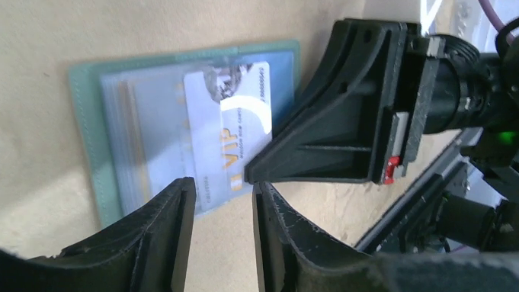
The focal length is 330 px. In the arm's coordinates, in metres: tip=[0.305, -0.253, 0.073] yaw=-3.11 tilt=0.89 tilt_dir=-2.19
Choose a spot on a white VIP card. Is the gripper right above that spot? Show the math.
White VIP card: pixel (227, 91)
Going straight down, the gripper lands at: (164, 156)
Gap right in the image ≈ 0.044 m
Gap up in the image ≈ 0.038 m
Image right, in the arm's axes = (cos(yaw), sin(yaw)) = (cos(-3.11), sin(-3.11)) = (-1.000, -0.032)
Image up, in the arm's axes = (-sin(yaw), cos(yaw)) = (0.032, -1.000)
Move = gap right · image right + gap up · image up = 0.044 · (-1.000, -0.032) + 0.038 · (0.032, -1.000) = (-0.043, -0.039) m
Target = tip + move = (0.305, -0.253) + (-0.043, -0.039) = (0.262, -0.292) m
Length of the move = √((-0.043)² + (-0.039)²) = 0.058 m
Lined up (within 0.02 m)? 0.058 ≥ 0.02, so no
